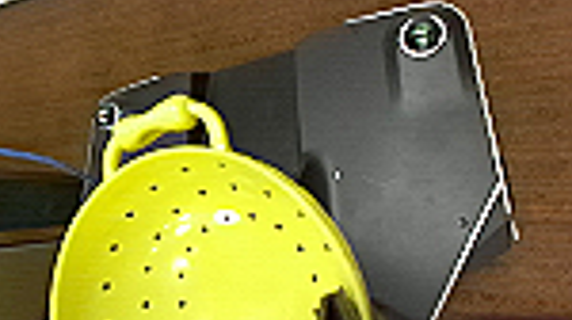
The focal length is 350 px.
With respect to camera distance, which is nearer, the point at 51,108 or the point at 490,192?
the point at 490,192

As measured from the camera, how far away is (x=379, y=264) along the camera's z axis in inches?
15.43

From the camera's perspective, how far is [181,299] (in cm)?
15.5

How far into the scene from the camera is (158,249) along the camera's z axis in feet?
0.513

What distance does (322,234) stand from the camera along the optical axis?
128 millimetres

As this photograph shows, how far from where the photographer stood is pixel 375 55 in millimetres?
444

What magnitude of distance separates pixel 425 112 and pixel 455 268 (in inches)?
7.05

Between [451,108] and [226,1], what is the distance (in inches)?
21.70

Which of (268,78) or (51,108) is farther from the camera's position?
(51,108)

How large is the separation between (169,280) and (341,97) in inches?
13.88

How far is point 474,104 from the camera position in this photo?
38.7cm

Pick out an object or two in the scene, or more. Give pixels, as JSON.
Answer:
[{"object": "loop handle", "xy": [184, 108]}]

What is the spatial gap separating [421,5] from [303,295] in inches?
16.25

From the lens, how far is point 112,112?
660 mm

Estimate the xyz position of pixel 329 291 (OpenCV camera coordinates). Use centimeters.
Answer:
(1.7, 5.1, 13.4)

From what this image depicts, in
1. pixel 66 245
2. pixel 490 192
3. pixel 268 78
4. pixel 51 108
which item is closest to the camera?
pixel 66 245

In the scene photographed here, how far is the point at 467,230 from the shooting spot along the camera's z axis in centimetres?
36.3

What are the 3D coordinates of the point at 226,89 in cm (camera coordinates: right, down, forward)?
(-10.4, -12.5, 61.1)
